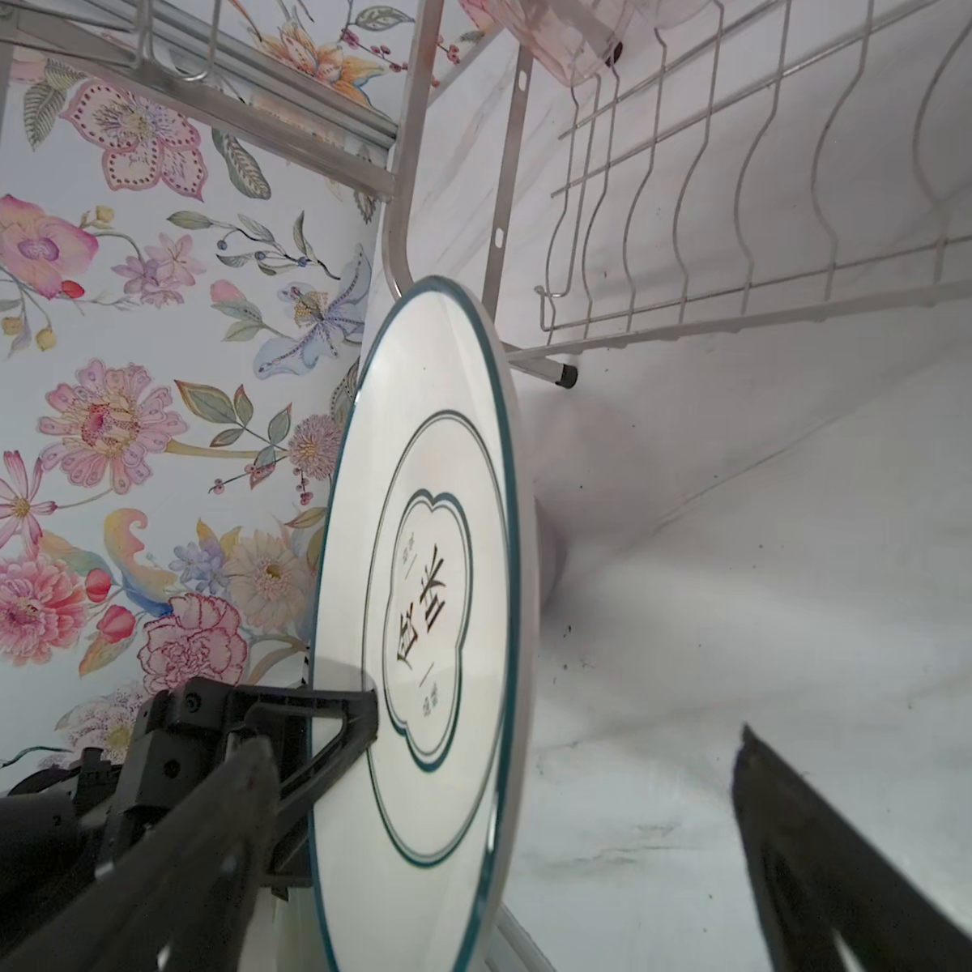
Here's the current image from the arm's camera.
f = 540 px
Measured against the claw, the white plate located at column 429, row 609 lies left.
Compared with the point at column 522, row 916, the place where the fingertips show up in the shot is higher.
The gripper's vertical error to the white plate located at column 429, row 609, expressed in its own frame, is 1.3 inches down.
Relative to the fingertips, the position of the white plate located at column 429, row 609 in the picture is higher.
